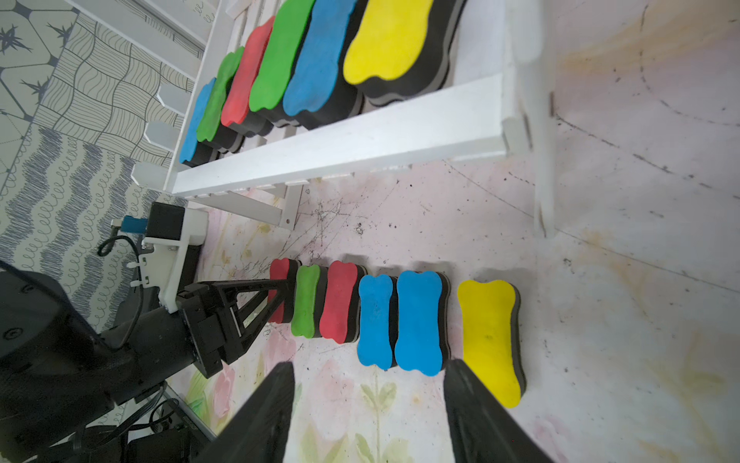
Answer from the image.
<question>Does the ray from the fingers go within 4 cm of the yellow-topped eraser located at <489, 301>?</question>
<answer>no</answer>
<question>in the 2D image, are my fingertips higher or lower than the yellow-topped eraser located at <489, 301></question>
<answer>lower</answer>
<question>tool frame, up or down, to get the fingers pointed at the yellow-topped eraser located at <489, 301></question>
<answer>down</answer>
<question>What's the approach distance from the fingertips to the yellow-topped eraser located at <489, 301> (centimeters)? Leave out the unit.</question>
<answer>7.3</answer>
